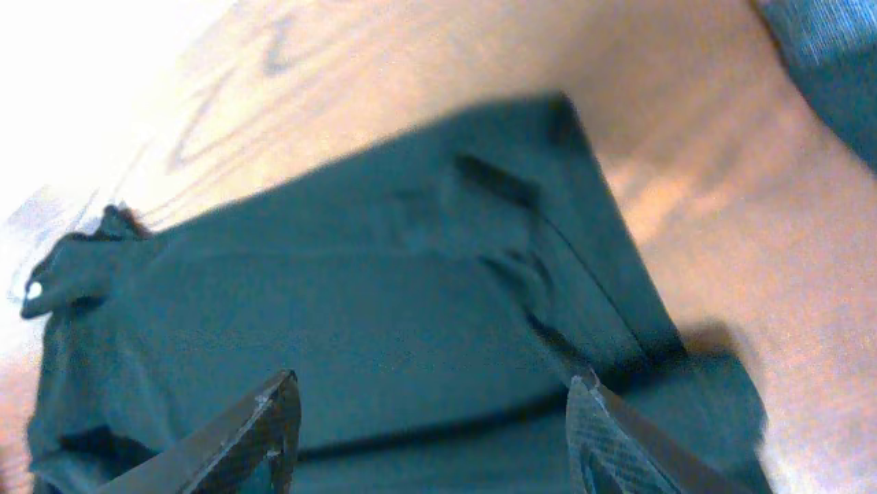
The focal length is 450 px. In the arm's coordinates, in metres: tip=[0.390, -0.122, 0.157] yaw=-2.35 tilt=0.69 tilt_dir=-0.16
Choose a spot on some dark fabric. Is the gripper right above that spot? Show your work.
Dark fabric: pixel (428, 276)
Going straight down, the gripper lands at: (567, 342)
Error right in the picture ≈ -0.085 m
Error up in the picture ≈ 0.037 m
Picture right, in the arm's axes = (cos(yaw), sin(yaw)) = (cos(-2.35), sin(-2.35)) = (-0.703, -0.711)
Picture up, in the arm's axes = (-sin(yaw), cos(yaw)) = (0.711, -0.703)
Move = error right × picture right + error up × picture up = -0.085 × (-0.703, -0.711) + 0.037 × (0.711, -0.703) = (0.086, 0.034) m
Goal = tip + move = (0.390, -0.122) + (0.086, 0.034) = (0.476, -0.088) m
Distance to move = √(0.086² + 0.034²) = 0.092 m
Lined up (within 0.02 m)? 0.092 ≥ 0.02, so no
